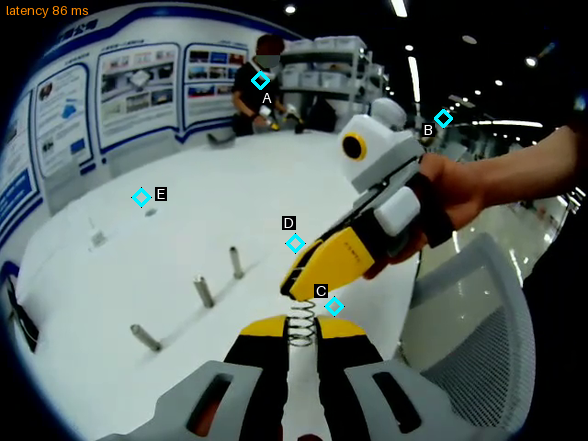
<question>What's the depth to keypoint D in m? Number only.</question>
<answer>0.368</answer>
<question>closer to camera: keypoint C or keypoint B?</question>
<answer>keypoint C</answer>
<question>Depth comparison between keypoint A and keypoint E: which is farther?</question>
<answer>keypoint A</answer>
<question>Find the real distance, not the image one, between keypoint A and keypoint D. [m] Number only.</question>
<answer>1.399</answer>
